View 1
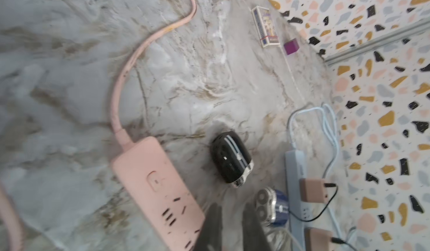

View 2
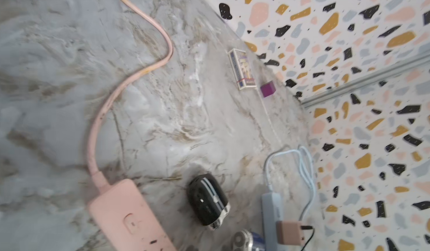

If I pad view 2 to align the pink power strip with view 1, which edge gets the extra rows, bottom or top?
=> bottom
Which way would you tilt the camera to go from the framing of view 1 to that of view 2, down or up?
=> up
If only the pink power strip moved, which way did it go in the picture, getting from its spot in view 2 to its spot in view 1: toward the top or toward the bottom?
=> toward the top
